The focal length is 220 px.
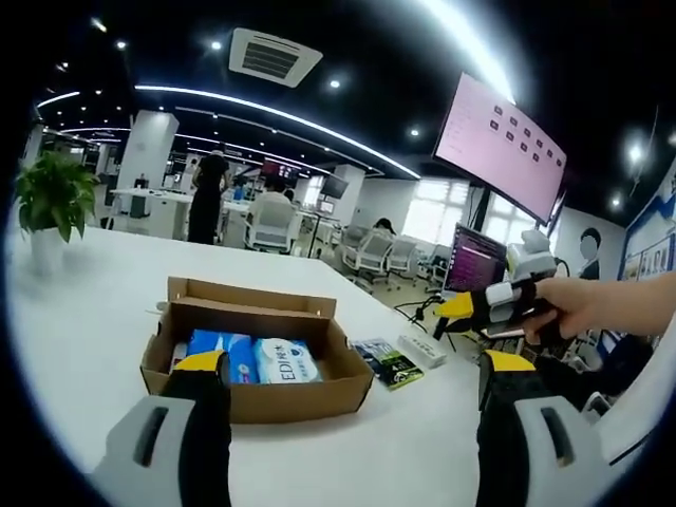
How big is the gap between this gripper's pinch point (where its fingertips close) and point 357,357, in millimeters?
205

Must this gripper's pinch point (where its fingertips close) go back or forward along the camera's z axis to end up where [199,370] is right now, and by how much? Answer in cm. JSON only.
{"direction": "back", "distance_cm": 5.1}

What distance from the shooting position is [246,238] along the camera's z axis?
95.42 inches

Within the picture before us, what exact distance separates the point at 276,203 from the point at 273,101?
7.992ft

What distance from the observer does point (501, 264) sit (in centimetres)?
76.3

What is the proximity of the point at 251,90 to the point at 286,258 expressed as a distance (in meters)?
3.457

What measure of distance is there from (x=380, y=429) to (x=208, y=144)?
6.966 metres

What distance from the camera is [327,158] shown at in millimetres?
5965

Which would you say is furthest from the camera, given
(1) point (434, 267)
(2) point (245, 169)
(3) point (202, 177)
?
(2) point (245, 169)

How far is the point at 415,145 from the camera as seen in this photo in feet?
13.237

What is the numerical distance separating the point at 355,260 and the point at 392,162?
10.232ft

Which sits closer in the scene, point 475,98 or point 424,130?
point 475,98

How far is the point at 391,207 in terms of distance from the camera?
597.9 centimetres

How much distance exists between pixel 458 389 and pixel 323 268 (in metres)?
0.813

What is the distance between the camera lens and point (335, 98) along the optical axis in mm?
2930

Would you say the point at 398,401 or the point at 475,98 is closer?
the point at 398,401

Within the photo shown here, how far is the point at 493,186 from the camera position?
2.030ft

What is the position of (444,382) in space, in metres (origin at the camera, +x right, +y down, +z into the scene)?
(0.201, 0.273, 0.397)

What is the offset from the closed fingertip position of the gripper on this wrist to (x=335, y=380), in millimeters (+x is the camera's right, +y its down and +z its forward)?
(-17, 98, 114)

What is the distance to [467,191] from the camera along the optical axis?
4.539m

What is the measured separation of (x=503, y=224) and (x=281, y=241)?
13.936 ft

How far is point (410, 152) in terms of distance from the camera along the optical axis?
176.19 inches

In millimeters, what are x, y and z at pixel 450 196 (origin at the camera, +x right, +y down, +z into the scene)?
(2374, -1440, 4845)

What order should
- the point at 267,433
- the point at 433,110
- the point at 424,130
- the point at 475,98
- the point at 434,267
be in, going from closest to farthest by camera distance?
the point at 267,433
the point at 475,98
the point at 433,110
the point at 424,130
the point at 434,267

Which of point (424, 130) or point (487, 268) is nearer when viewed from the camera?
point (487, 268)

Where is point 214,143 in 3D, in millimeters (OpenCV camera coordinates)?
(-3854, -3214, 4812)

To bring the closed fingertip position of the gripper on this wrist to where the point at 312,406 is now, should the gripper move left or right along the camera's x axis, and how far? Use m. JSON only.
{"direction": "left", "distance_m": 0.048}
